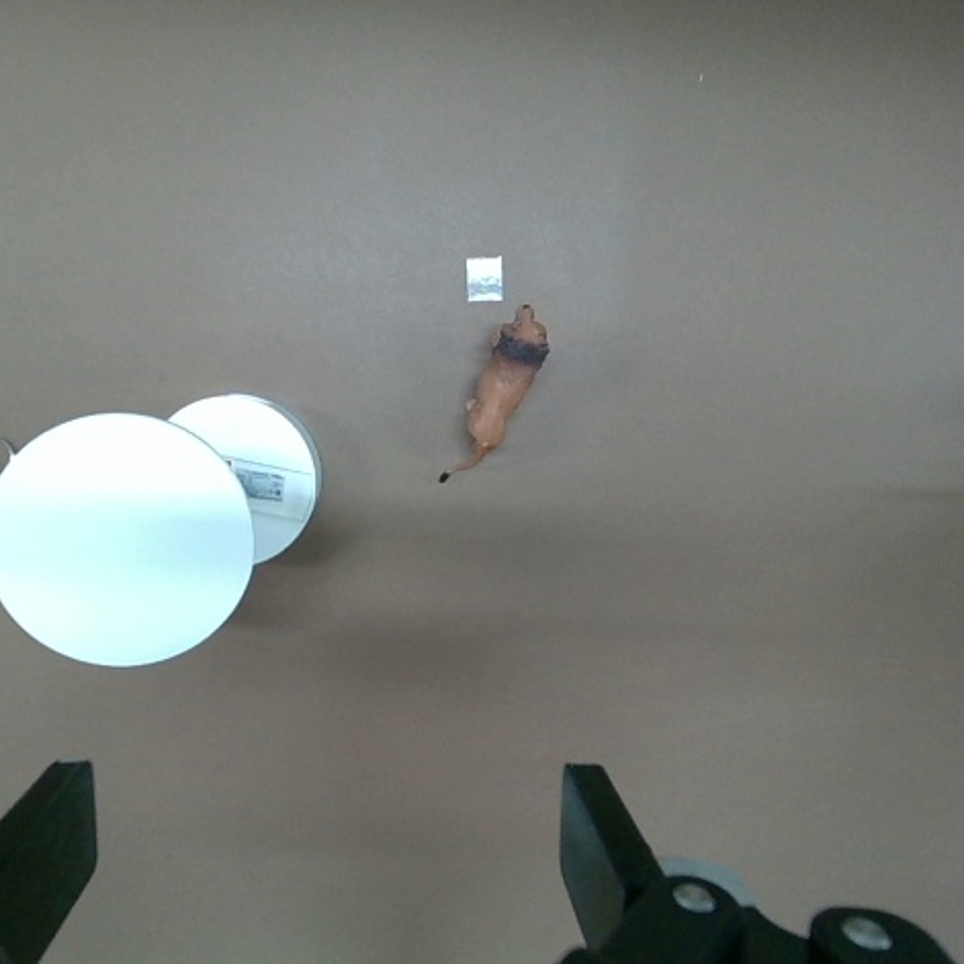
<question>Before grasping the lion statue, does the gripper need to go left?</question>
<answer>nope</answer>
<question>How far vertically does the lion statue sit from the gripper's forward line, in the gripper's own frame? No need to be exact.</question>
<answer>up 94 mm</answer>
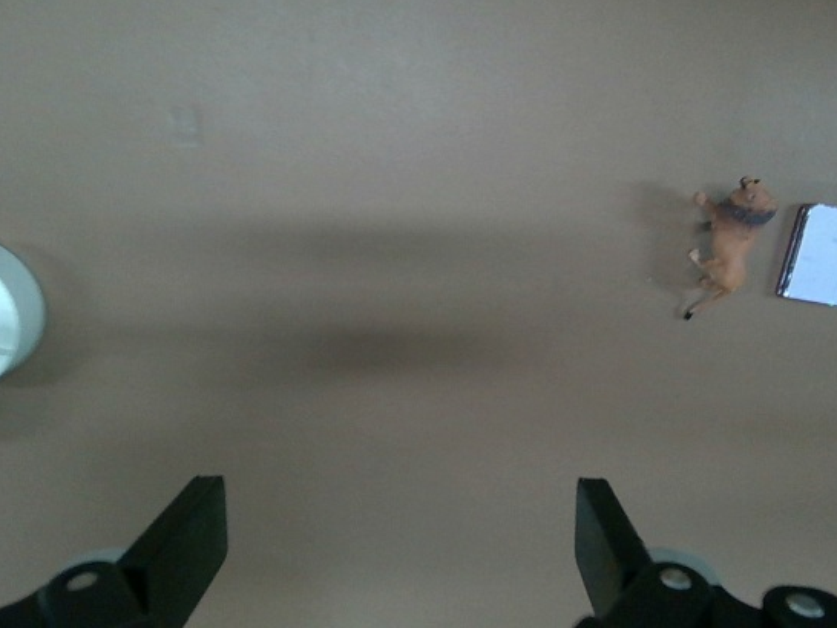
<question>Before grasping the lion statue near (731, 247), does the gripper need to go left?</question>
<answer>nope</answer>
<question>How far vertically does the lion statue near (731, 247) sit from the gripper's forward line, in the gripper's own frame? No need to be exact.</question>
<answer>up 51 mm</answer>
